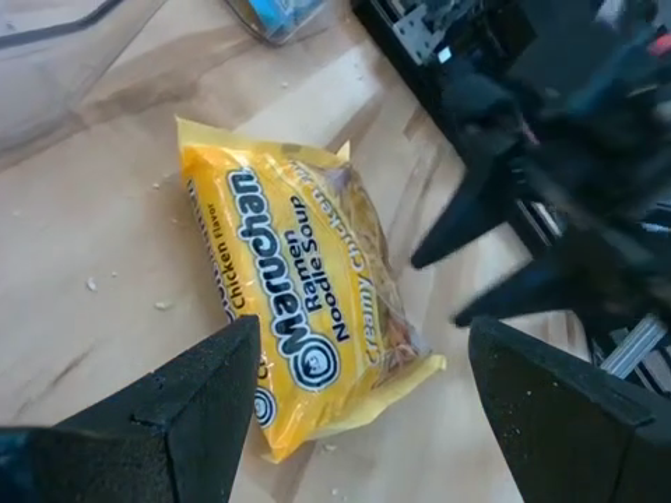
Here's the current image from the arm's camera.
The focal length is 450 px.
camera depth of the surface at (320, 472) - 8 inches.
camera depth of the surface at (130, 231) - 7 inches.
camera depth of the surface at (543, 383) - 3 inches.
